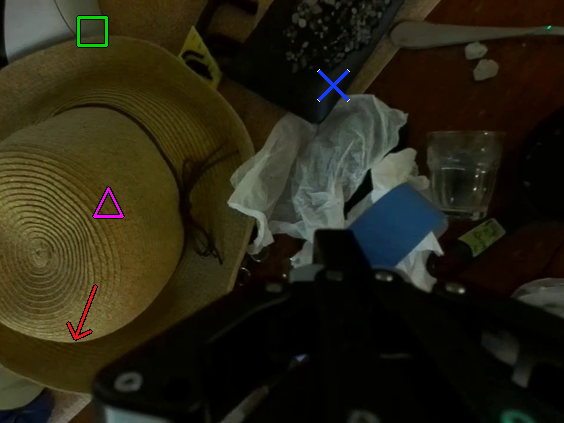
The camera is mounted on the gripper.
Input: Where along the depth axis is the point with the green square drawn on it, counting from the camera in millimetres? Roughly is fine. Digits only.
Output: 400
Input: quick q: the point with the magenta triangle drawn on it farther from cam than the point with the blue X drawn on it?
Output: no
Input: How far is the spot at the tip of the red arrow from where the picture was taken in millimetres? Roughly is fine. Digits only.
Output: 325
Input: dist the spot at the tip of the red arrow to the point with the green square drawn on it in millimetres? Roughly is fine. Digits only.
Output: 282
